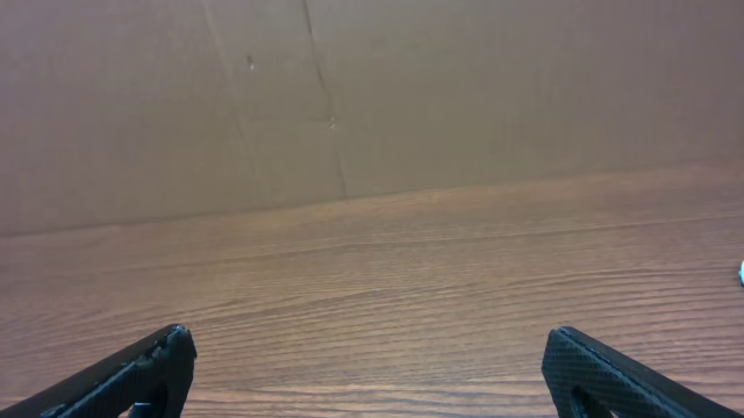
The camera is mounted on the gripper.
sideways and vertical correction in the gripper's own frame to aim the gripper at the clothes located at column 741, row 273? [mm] Aligning the claw with the clothes located at column 741, row 273 in the tool frame takes 341 millimeters to the right and 127 millimeters down.
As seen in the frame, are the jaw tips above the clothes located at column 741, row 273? No.
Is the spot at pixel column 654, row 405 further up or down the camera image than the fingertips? The spot at pixel column 654, row 405 is further down in the camera image.
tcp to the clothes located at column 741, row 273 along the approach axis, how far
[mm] Close to 219 millimeters.
